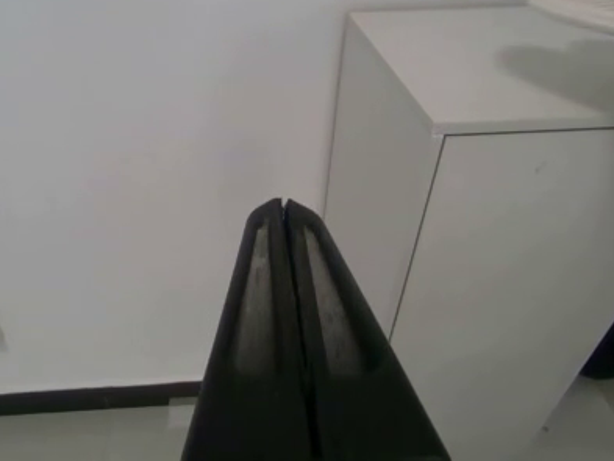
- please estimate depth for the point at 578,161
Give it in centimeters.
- about 38.5 cm
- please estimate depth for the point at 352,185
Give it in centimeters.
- about 56.5 cm
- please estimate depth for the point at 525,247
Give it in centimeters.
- about 43.2 cm
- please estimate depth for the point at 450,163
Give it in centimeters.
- about 36.2 cm
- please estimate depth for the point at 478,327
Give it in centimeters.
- about 49.3 cm
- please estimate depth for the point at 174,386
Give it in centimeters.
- about 90.0 cm
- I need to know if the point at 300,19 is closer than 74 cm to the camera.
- yes
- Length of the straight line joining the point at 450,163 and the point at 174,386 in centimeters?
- about 71.7 cm
